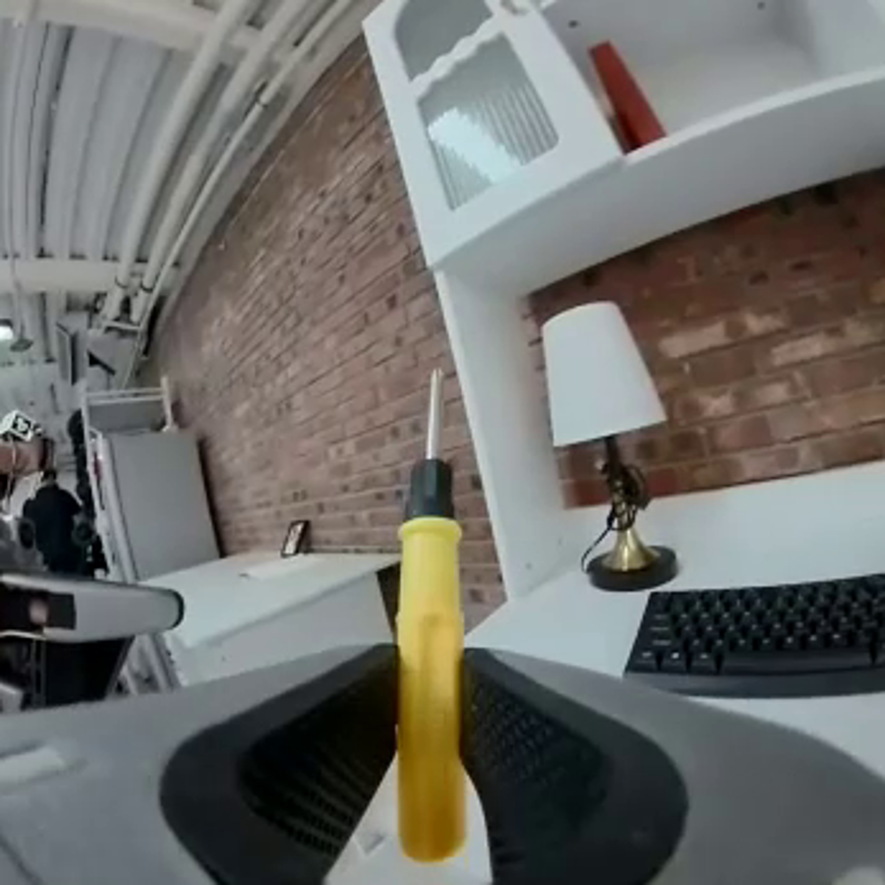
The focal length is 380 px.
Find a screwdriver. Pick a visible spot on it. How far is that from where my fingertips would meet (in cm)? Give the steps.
Where the fingertips would meet: pixel (413, 646), depth ~ 10.7 cm
Screwdriver: pixel (429, 659), depth ~ 10.4 cm
Forward = object depth - fingertip depth = 10.4 - 10.7 = -0.3 cm
Right of the fingertips ~ 0.5 cm
Down from the fingertips ~ 0.3 cm
Total distance = sqrt(forward**2 + right**2 + down**2) = sqrt((-0.3)**2 + 0.5**2 + 0.3**2) = 0.7 cm
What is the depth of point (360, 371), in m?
1.139
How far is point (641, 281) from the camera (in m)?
0.619
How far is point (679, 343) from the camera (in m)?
0.600
